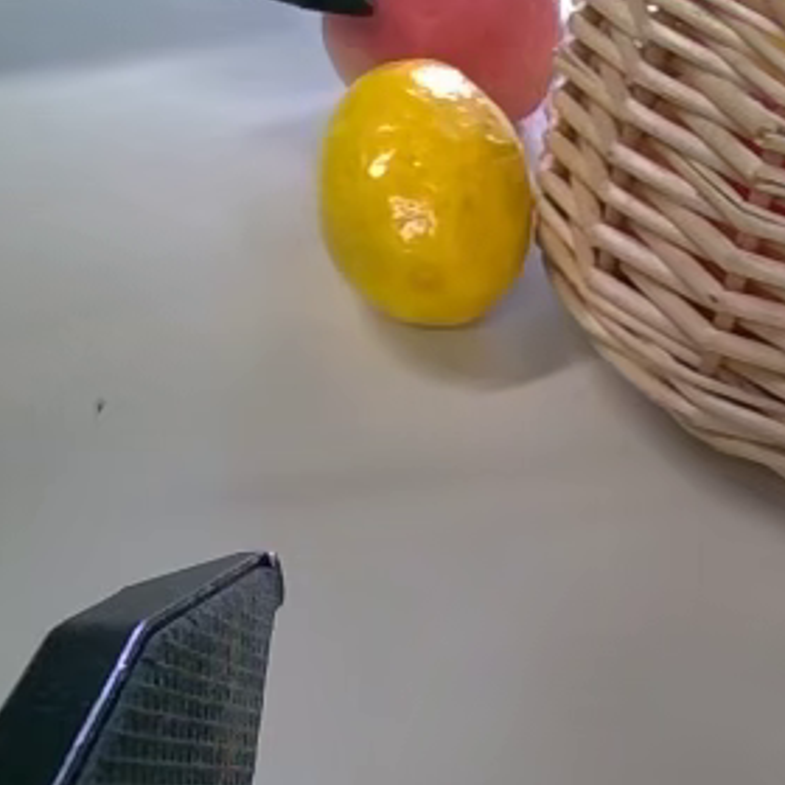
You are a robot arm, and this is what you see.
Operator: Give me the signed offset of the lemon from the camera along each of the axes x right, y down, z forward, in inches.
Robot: (-1.2, -3.4, 10.0)
